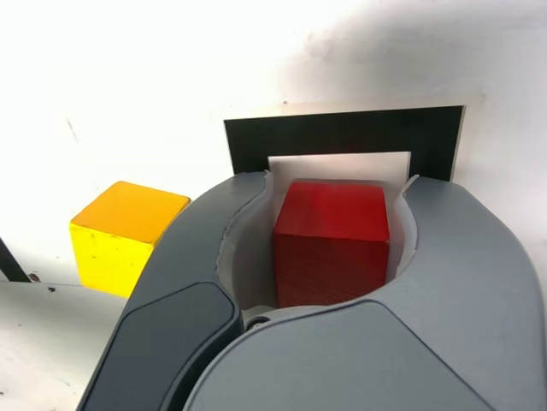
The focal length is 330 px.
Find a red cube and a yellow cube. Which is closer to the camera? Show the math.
Red cube: pixel (331, 233), depth ~ 11.6 cm
Yellow cube: pixel (116, 231), depth ~ 14.7 cm
Depths: 11.6 < 14.7
Closer to the camera: red cube
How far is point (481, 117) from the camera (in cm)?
12.8
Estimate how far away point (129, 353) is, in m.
0.064
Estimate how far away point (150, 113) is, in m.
0.152
